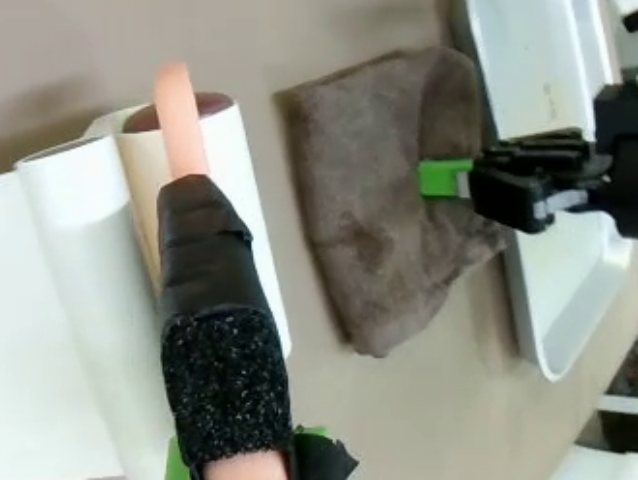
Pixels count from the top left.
How long would a straight line from point (267, 469) to point (435, 477) be? [mm] Answer in a sentence.
The direct distance between point (267, 469) and point (435, 477) works out to 406 mm.

Between point (507, 111) and point (267, 469), which is at greater depth? Answer in a sentence.
For point (507, 111) versus point (267, 469), the deeper object is point (507, 111).

If I'm looking through this camera, how far away is point (435, 477)? [mm] Answer in a sentence.
The camera sees point (435, 477) at a depth of 484 mm.

Please give distance of point (507, 111) from point (519, 469). [mm] Answer in a sentence.
Point (507, 111) and point (519, 469) sit about 320 mm from each other.

what depth is point (464, 337) at
[mm] Answer in a sentence.
Point (464, 337) lies at roughly 514 mm from the camera.

Distance of point (464, 337) relative to point (519, 130)? [mm] Answer in a sentence.
Taking depth into account, point (519, 130) and point (464, 337) are 198 mm apart.

Could you check which is nearer to the camera, point (76, 59) or point (519, 130)? Answer in a sentence.
Between point (519, 130) and point (76, 59), the nearer to the camera turns out to be point (76, 59).

